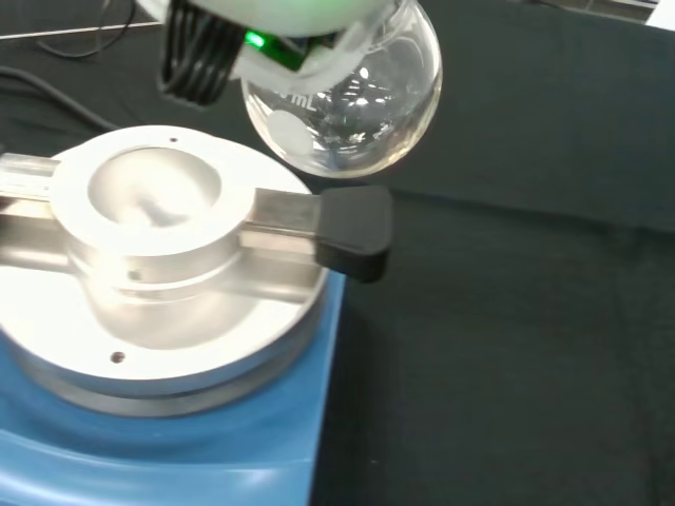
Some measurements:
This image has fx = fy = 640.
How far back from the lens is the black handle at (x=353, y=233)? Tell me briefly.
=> The camera is 0.257 m from the black handle at (x=353, y=233).
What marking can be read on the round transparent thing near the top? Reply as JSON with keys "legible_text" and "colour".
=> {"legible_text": "mL", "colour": "white"}
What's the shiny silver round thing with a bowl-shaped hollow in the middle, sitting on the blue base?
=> It's a metal heating block or holder with a rounded well, mounted on what looks like a hotplate or stirrer.
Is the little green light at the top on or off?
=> It's on, glowing bright green.
